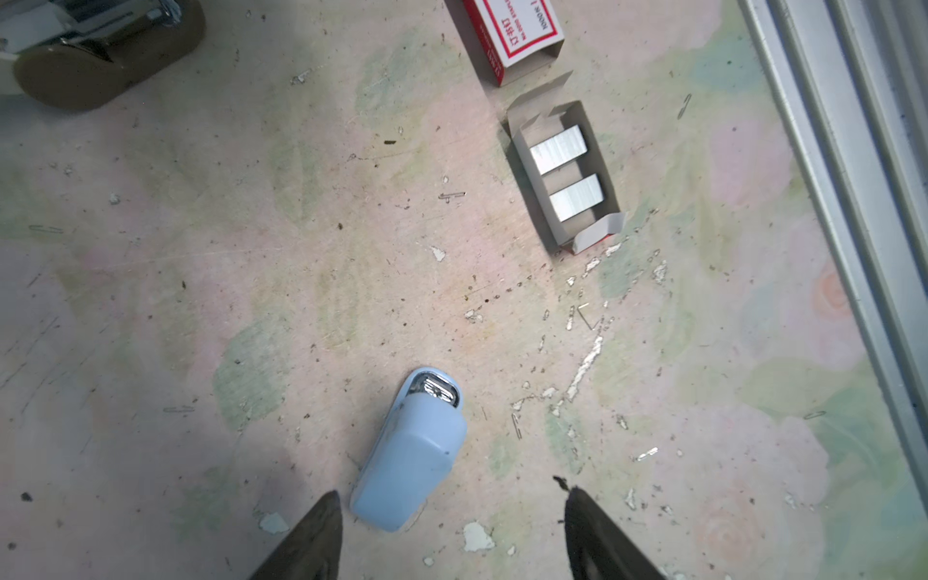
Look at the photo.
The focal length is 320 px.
Which of the two, the pale card tray at (598, 235) or the red-and-white box at (513, 30), is closer to the gripper's fingertips right now?
Answer:
The pale card tray.
If the gripper stays where it is, which is farther from its fingertips, the blue stapler or the staples?
Answer:
The staples.
